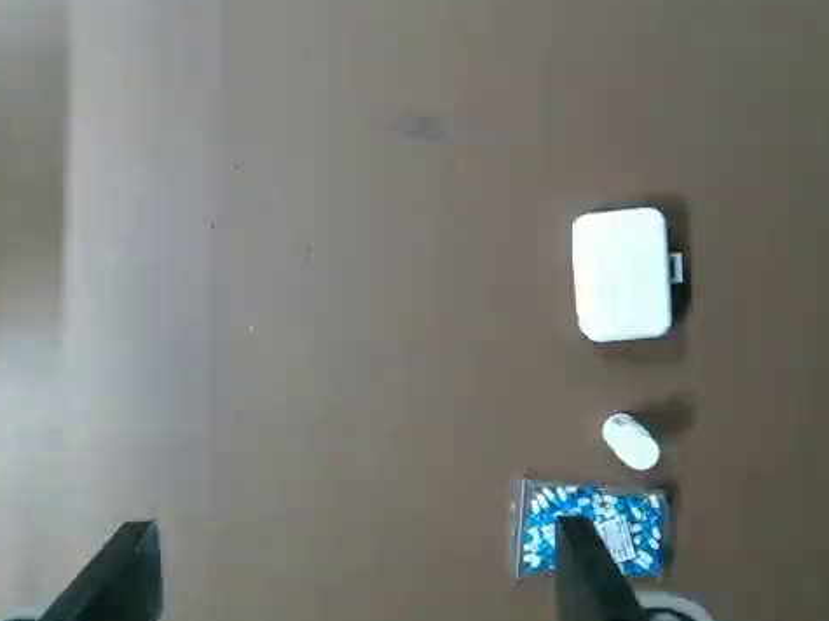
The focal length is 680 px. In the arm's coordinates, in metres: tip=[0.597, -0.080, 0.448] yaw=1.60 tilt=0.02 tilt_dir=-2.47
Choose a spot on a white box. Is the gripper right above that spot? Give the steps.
White box: at (623, 276)
Where the gripper would land: (398, 299)
Offset right in the picture ≈ 0.185 m
Offset up in the picture ≈ 0.023 m
Picture right, in the arm's axes = (cos(yaw), sin(yaw)) = (cos(1.60), sin(1.60)) = (-0.029, 1.000)
Picture up, in the arm's axes = (-sin(yaw), cos(yaw)) = (-1.000, -0.029)
Move = offset right · picture right + offset up · picture up = 0.185 · (-0.029, 1.000) + 0.023 · (-1.000, -0.029) = (-0.028, 0.184) m
Target = tip + move = (0.597, -0.080) + (-0.028, 0.184) = (0.569, 0.104) m
Length of the move = √((-0.028)² + 0.184²) = 0.186 m
Lined up (within 0.02 m)? 0.186 ≥ 0.02, so no
